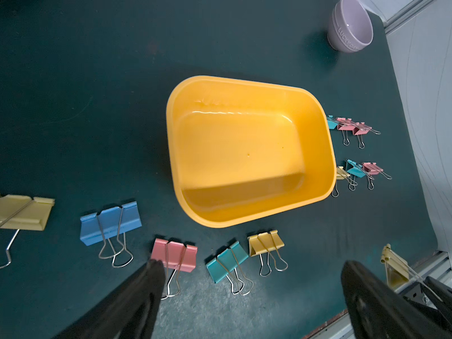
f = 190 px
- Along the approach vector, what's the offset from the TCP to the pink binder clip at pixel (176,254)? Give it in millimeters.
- roughly 93 mm
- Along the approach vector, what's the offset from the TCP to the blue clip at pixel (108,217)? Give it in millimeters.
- roughly 94 mm
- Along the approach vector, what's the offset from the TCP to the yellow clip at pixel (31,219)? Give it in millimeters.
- roughly 70 mm
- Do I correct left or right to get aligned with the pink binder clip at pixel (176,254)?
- left
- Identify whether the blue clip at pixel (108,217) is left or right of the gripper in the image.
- left
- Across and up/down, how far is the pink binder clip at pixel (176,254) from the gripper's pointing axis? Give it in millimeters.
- left by 91 mm, down by 103 mm
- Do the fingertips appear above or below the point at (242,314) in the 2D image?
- above
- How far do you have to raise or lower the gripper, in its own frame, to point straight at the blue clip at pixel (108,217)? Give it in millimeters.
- down by 50 mm
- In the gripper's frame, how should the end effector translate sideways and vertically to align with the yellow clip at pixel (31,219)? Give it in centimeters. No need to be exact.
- left by 20 cm, down by 3 cm
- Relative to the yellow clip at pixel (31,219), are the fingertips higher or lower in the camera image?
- lower
